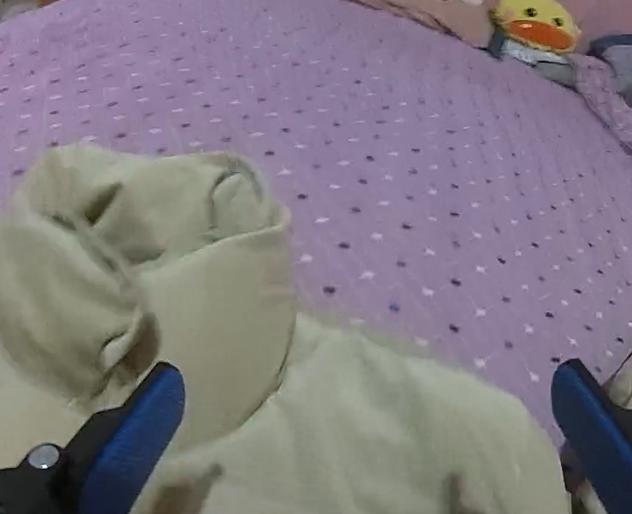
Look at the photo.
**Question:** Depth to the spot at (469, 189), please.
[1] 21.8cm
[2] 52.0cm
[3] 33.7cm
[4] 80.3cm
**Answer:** 2

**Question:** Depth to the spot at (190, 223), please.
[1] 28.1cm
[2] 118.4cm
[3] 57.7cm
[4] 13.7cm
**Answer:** 1

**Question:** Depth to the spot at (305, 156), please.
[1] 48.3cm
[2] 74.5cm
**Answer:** 1

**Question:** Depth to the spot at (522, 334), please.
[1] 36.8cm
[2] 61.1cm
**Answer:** 1

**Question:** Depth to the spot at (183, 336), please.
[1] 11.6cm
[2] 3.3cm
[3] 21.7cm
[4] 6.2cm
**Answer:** 3

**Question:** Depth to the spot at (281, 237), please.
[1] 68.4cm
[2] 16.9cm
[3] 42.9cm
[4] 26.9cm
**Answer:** 4

